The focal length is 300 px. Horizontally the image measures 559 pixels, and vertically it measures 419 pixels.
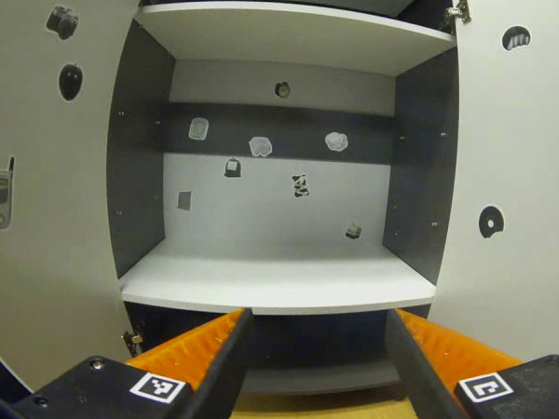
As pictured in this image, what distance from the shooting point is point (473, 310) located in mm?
269

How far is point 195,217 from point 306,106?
0.35 metres

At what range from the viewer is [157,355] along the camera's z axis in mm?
100

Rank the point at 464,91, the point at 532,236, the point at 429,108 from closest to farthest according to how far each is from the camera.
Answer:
the point at 532,236 < the point at 464,91 < the point at 429,108

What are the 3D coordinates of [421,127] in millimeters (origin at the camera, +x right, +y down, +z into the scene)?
(247, -163, 459)

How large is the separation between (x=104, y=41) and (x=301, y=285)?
1.451ft

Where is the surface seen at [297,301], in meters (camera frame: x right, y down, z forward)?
(0.020, 0.135, 0.370)

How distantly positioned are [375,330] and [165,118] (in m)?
0.64

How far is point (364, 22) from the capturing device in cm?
32.1

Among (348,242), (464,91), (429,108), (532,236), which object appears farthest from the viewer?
(348,242)

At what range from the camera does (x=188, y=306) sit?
1.145ft

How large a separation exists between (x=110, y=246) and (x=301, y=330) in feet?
1.29

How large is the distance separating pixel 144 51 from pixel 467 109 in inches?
19.11

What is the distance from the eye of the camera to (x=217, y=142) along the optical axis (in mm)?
581

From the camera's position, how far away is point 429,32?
31.8 cm

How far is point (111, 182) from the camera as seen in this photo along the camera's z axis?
35.8cm

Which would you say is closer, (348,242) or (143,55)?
(143,55)

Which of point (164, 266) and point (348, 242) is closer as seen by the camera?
point (164, 266)

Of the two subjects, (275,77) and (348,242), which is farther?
(348,242)

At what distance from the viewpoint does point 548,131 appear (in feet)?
0.58

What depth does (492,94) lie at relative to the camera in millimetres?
251

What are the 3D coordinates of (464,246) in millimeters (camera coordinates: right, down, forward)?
(219, 55, 306)

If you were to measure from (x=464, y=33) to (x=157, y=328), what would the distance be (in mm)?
752
